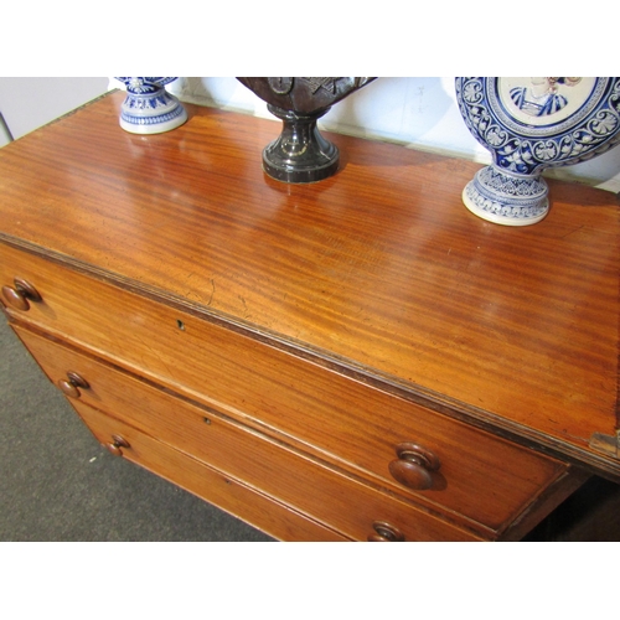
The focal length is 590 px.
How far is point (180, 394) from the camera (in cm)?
92.4
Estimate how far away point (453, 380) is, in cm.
63.8
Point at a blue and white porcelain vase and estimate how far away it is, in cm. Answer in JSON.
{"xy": [150, 106], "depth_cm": 97.9}
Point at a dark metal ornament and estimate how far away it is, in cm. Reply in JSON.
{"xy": [301, 124], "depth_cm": 85.5}
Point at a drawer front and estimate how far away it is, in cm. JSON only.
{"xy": [234, 449], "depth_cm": 96.2}
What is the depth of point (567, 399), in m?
0.620
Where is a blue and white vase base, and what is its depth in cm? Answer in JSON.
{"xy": [506, 197], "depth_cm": 78.8}
